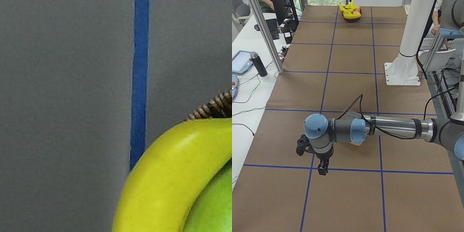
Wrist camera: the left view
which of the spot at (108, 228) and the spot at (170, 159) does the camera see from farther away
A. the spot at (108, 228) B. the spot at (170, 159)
A
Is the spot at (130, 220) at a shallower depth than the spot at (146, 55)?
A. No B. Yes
B
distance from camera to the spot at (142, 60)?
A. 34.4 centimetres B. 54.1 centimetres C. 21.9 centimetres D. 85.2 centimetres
A
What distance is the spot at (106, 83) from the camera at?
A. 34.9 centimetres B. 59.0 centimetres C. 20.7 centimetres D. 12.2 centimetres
A
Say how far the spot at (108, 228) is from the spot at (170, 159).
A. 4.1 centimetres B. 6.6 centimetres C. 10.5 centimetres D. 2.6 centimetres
C
